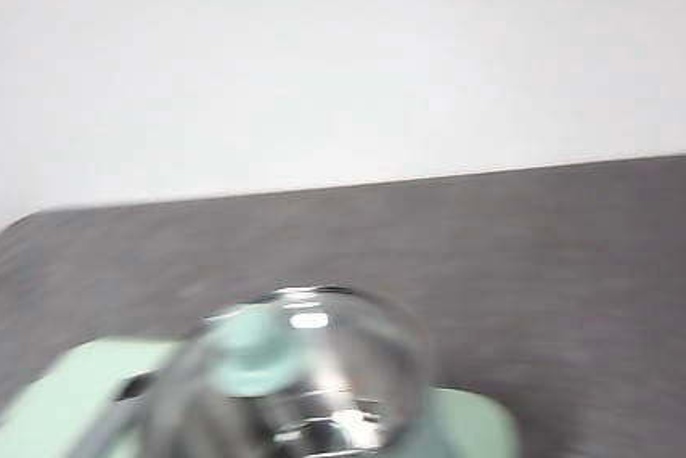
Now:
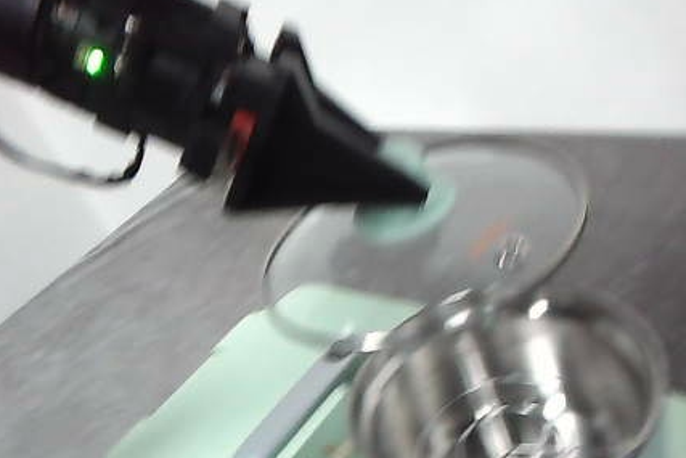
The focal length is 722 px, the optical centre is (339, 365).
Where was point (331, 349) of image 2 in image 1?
[126, 391]
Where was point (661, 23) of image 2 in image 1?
[406, 85]
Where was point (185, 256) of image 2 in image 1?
out of view
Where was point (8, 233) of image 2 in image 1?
out of view
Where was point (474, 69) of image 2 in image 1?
[252, 138]
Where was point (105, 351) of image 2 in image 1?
out of view
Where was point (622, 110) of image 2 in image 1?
[387, 165]
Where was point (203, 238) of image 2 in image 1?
out of view
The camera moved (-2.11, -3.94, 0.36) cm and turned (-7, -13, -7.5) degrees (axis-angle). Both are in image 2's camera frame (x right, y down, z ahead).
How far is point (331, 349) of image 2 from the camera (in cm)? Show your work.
Same point in image 1: (126, 391)
Lens distortion: small
With the camera's turn undone = (126, 391) rotated by (7, 13, 7.5) degrees = (299, 287)
Shift in y = 287 - 349 = -62 px
Pixels from centre = 287 - 365 = -78 px
Depth = (focal length · move down - pixels from centre · move ahead) / shift = (722 · (-3.94) - (-78) · 0.36) / (-62) = (-2844.68 - (-28.08)) / (-62) = -2816.6 / (-62) = 45.4 cm
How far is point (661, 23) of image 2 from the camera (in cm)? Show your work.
Same point in image 1: (406, 85)
Lens distortion: small
With the camera's turn undone = (406, 85) rotated by (7, 13, 7.5) degrees = (634, -18)
Shift in y = -18 - 23 = -41 px
Pixels from centre = -18 - 365 = -383 px
Depth = (focal length · move down - pixels from centre · move ahead) / shift = (722 · (-3.94) - (-383) · 0.36) / (-41) = (-2844.68 - (-137.88)) / (-41) = -2706.8 / (-41) = 66.0 cm
